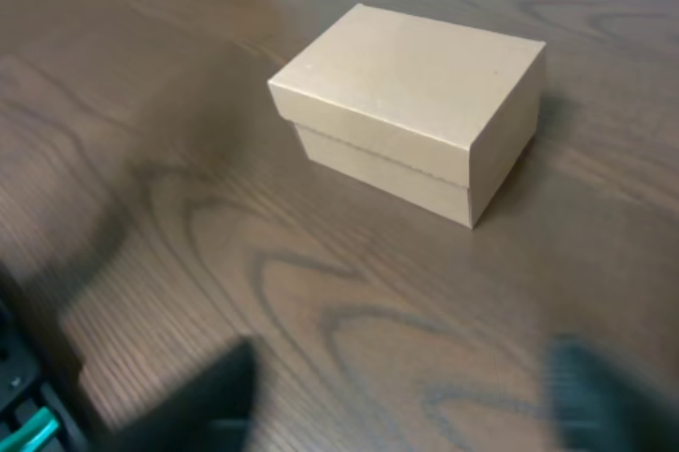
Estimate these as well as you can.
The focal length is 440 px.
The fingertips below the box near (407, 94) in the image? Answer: Yes
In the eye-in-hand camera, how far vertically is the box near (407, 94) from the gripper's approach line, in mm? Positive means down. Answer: -12
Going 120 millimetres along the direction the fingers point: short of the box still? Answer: Yes
